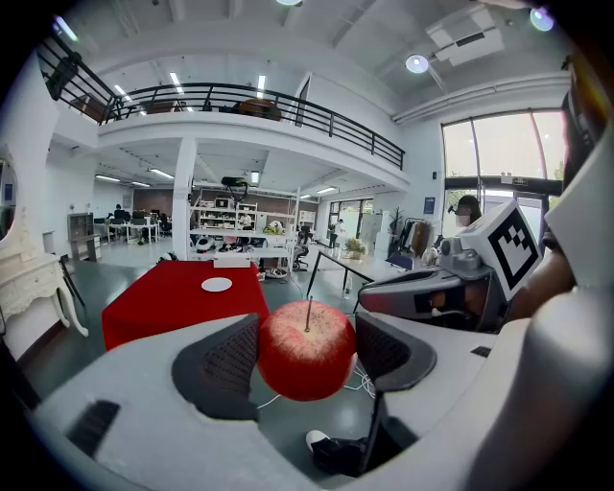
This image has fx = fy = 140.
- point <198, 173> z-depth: 12ft
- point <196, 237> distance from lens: 9ft
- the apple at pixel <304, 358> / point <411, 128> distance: 19ft
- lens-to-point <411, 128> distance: 11ft
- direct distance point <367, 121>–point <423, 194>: 8ft
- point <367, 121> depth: 10ft
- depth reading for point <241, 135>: 7ft
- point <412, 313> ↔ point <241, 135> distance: 10ft
